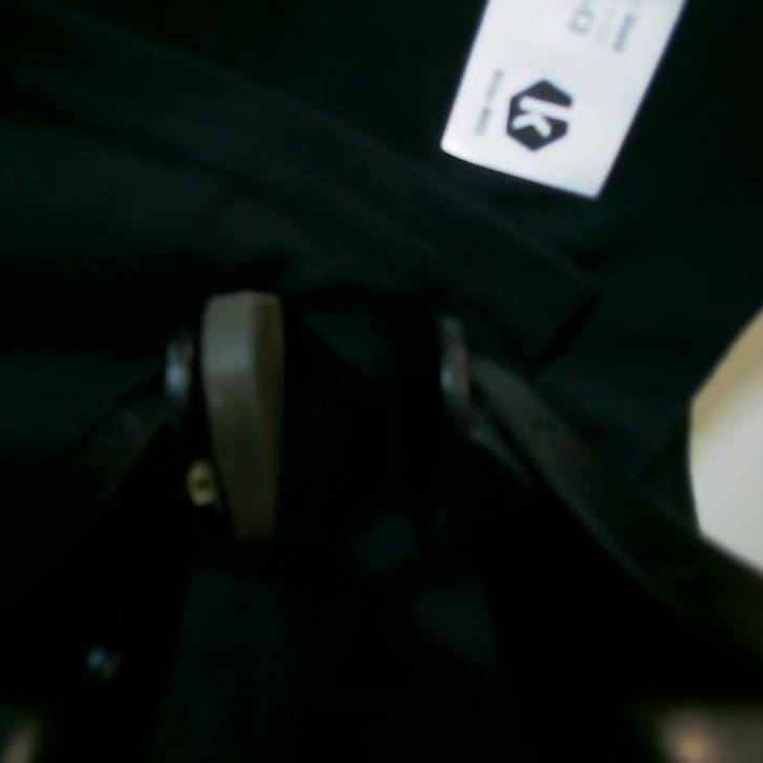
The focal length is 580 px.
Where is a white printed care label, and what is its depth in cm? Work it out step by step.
Location: (531, 130)
Edges: (474, 45), (640, 103)
Apparent span = √((640 − 474)² + (103 − 45)²) = 176 px
Physical span ≈ 3.4 cm
Distance from the camera = focal length × physical span ÷ apparent span = 580 × 3.4 ÷ 176 = 11.2 cm
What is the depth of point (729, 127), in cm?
11.2
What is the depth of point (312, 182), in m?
0.11
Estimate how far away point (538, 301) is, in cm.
11.5
